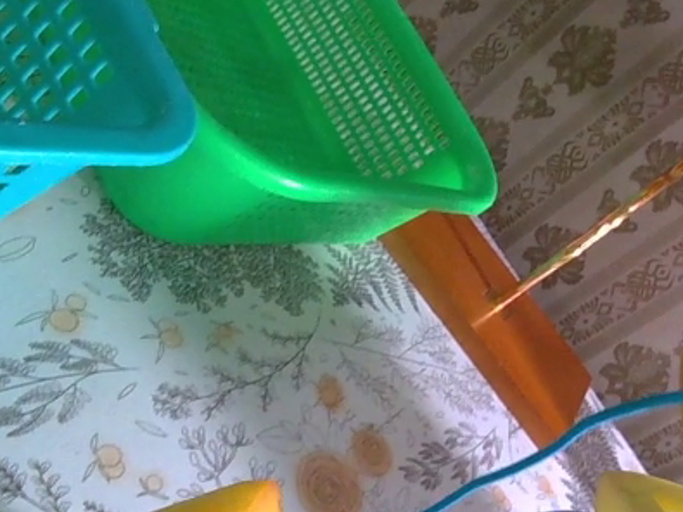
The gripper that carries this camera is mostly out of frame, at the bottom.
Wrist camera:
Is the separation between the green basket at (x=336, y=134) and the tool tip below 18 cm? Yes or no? No.
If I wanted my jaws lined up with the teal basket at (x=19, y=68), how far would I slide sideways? 15.9 cm to the left.
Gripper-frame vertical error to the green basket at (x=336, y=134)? 6.1 cm down.
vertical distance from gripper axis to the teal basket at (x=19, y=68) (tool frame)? 2.8 cm up.
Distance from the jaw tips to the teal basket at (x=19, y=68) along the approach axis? About 19.3 cm.
